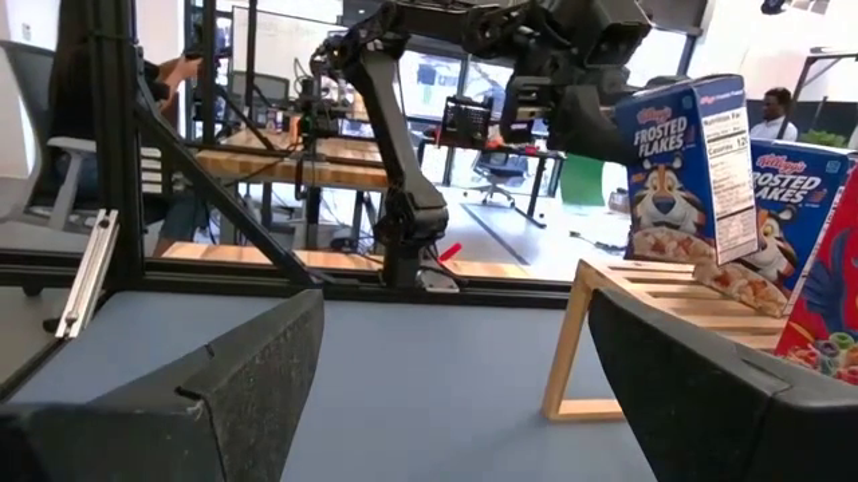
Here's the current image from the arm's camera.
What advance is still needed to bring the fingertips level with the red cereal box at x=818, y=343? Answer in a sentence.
The red cereal box lies ahead of the gripper tips, along the gripper axis, by 0.099 meters.
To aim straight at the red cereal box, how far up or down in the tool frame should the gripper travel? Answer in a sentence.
From the hand camera's perspective, the red cereal box is offset from the gripper centerline by 0.078 meters down.
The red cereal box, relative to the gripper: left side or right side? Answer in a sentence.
The red cereal box is positioned to the gripper's right.
